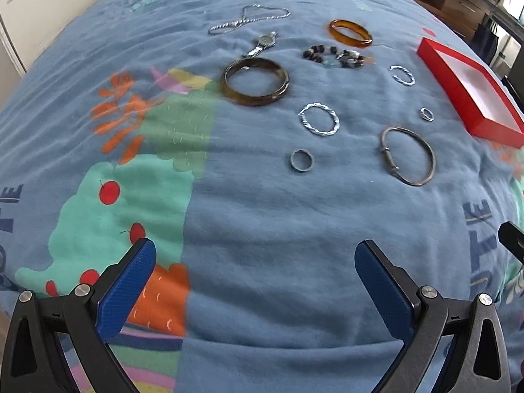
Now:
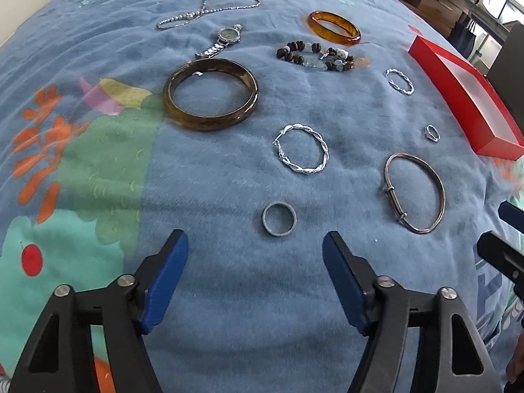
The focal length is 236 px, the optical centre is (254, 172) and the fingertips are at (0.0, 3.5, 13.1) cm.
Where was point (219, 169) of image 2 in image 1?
[262, 129]
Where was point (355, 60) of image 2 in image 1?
[365, 58]
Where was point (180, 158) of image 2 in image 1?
[235, 121]
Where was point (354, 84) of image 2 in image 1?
[362, 77]
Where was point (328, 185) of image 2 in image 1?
[337, 143]
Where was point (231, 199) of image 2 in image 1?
[269, 146]
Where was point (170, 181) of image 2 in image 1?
[228, 134]
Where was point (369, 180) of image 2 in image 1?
[369, 143]
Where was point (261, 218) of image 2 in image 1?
[289, 159]
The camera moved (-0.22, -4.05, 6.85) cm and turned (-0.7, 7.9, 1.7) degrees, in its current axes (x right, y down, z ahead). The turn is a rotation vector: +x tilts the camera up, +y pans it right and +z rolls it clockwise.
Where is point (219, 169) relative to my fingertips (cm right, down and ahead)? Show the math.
Match in image 1: (262, 129)
Lens distortion: small
Corrected for the turn = (262, 129) rotated by (0.7, -7.9, -1.7) degrees = (228, 126)
Disparity in y = 126 − 169 = -43 px
Pixels from centre = 126 − 172 = -46 px
Depth = (focal length × move down − pixels from centre × move ahead) ÷ disparity = (236 × (-4.05) − (-46) × 6.85) ÷ (-43) = (-955.8 − (-315.1)) ÷ (-43) = -640.7 ÷ (-43) = 14.9 cm
Right of the camera = (x − centre x) × depth ÷ focal length = (219 − 254) × 14.9 ÷ 236 = -2.2 cm
Down from the camera = (y − centre y) × depth ÷ focal length = (169 − 172) × 14.9 ÷ 236 = -0.2 cm
From the fingertips = (right, down, depth) − fingertips = (-2.2, -0.2, 14.9) − (0.0, 3.5, 13.1) = (-2.2, -3.7, 1.8) cm
Between the fingers? no
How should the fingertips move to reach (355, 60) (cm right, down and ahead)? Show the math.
Match in image 1: (365, 58)
Lens distortion: too large to triangulate
Estimated depth ≈ 22.6 cm
Right of the camera ≈ 11.3 cm
Down from the camera ≈ -12.6 cm
From the fingertips = (right, down, depth) − fingertips = (11.3, -12.6, 22.6) − (0.0, 3.5, 13.1) = (11.3, -16.1, 9.5) cm
Between the fingers? no
